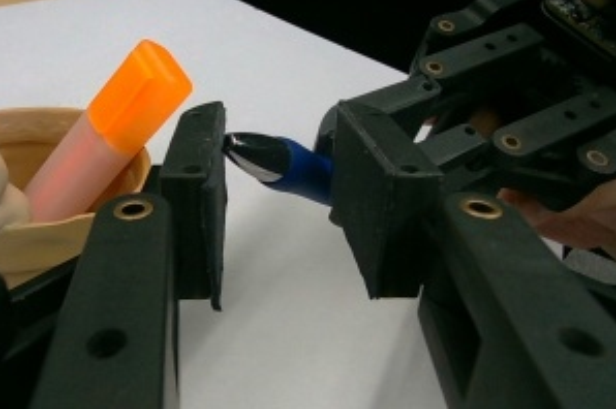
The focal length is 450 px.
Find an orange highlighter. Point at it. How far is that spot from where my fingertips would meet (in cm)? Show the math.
Where the fingertips would meet: at (287, 169), depth ≈ 11.2 cm
Orange highlighter: at (139, 98), depth ≈ 15.7 cm
Ahead = object depth − fingertip depth = 15.7 − 11.2 = 4.5 cm
Right of the fingertips ≈ -4.8 cm
Down from the fingertips ≈ -2.4 cm
Straight-line distance = √(ahead² + right² + down²) = √(4.5² + (-4.8)² + (-2.4)²) = 7.0 cm
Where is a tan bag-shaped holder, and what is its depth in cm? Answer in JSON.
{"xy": [34, 246], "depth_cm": 14.0}
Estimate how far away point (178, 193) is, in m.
0.08
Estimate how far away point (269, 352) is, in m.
0.21
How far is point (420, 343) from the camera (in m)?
0.23
